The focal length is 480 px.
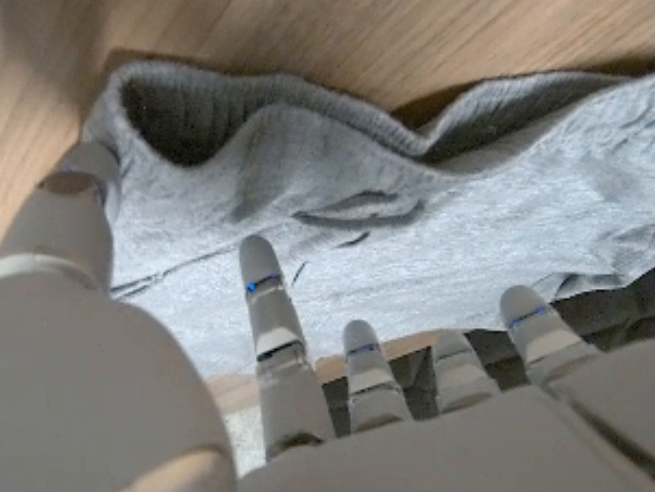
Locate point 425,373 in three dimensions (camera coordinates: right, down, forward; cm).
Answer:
(14.8, 18.7, 78.3)

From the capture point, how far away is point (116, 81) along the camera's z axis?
133mm

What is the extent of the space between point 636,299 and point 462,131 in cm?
51.5

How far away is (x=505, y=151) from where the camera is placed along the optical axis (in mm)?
197

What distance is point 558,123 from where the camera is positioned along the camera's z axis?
0.670 feet

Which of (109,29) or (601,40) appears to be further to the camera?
(601,40)

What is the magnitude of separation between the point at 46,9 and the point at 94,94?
0.03 metres

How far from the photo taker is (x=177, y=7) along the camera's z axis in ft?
0.41

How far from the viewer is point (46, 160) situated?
0.16 meters

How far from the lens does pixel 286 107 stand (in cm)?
14.9

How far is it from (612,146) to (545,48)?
0.06 m

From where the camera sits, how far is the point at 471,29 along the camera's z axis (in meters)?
0.17

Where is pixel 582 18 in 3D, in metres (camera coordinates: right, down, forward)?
(0.078, -0.065, 0.183)

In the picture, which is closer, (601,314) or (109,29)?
(109,29)

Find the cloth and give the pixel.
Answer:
(455, 203)

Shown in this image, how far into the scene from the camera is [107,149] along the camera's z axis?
13.4 centimetres

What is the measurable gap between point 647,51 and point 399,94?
9.6 centimetres
